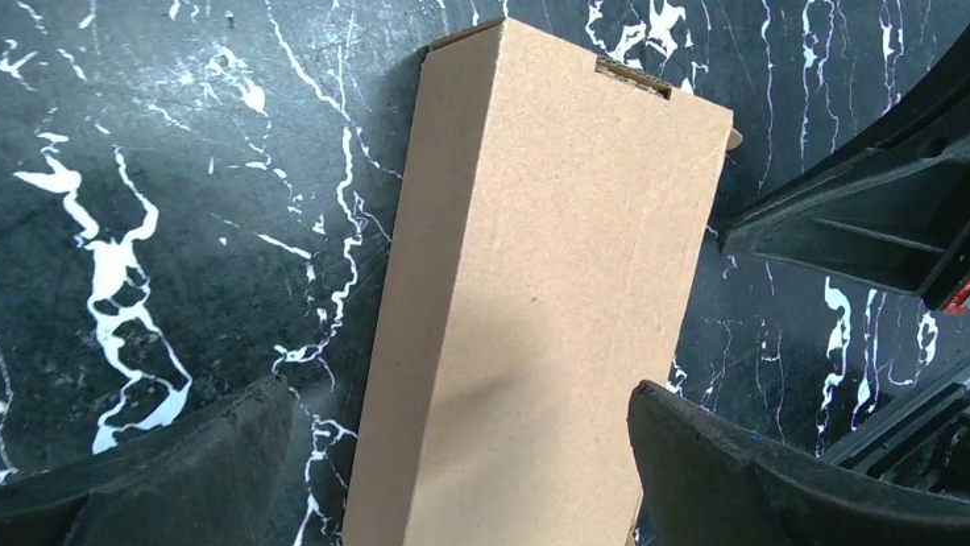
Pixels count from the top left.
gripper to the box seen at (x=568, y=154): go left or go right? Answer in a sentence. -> The lateral correction needed for the box seen at (x=568, y=154) is to the right.
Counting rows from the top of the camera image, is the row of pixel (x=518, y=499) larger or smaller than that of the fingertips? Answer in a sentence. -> The row number is larger for pixel (x=518, y=499).
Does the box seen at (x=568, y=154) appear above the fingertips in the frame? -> Yes.
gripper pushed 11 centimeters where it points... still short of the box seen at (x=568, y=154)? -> No.
